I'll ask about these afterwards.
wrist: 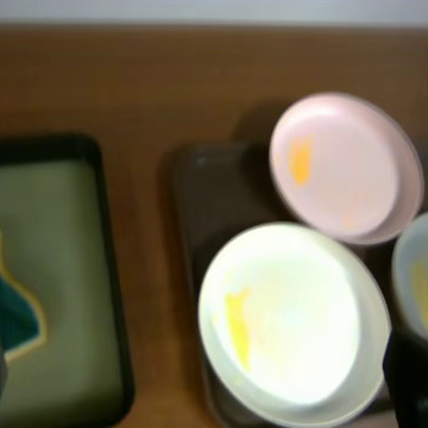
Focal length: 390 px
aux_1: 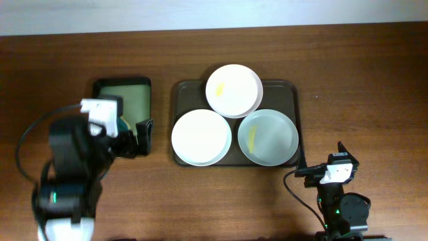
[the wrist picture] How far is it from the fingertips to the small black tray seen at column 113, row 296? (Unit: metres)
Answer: approx. 0.282 m
